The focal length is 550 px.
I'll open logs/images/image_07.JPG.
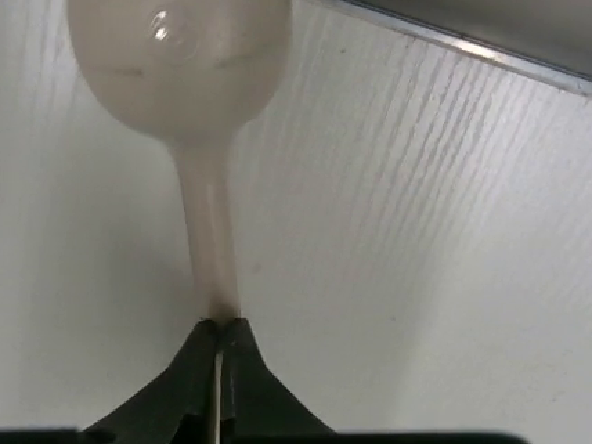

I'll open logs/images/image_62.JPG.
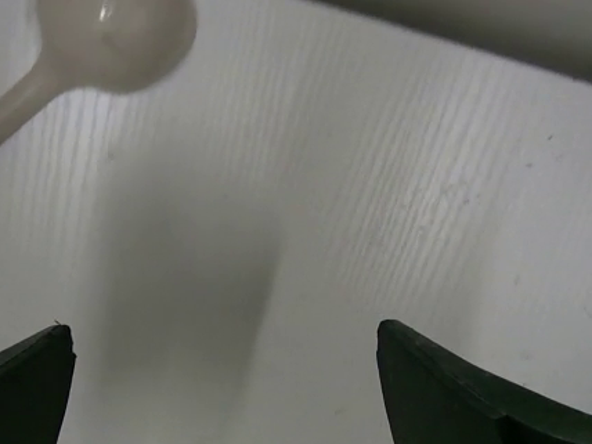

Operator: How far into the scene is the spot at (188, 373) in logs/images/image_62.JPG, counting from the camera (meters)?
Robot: 0.204 m
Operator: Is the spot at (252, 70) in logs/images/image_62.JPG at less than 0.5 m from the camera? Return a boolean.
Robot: true
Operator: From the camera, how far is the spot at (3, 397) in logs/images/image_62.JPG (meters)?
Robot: 0.098 m
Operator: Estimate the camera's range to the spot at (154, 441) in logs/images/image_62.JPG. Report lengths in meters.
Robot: 0.207 m
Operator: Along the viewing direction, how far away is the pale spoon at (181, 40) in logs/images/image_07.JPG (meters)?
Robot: 0.112 m
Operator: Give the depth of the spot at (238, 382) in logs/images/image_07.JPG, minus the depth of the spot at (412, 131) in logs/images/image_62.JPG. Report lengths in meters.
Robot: -0.104 m
